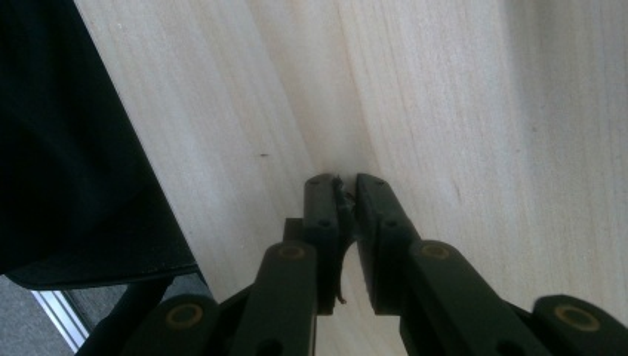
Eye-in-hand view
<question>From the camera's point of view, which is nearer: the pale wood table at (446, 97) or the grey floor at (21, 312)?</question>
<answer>The pale wood table</answer>
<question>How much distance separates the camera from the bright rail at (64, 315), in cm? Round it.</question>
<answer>91 centimetres</answer>
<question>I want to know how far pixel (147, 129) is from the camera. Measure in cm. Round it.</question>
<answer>10 centimetres</answer>
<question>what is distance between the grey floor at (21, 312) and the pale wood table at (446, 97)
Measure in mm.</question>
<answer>1231 millimetres</answer>
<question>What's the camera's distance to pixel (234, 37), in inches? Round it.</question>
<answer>4 inches</answer>
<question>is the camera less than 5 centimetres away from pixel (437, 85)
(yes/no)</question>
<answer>No</answer>
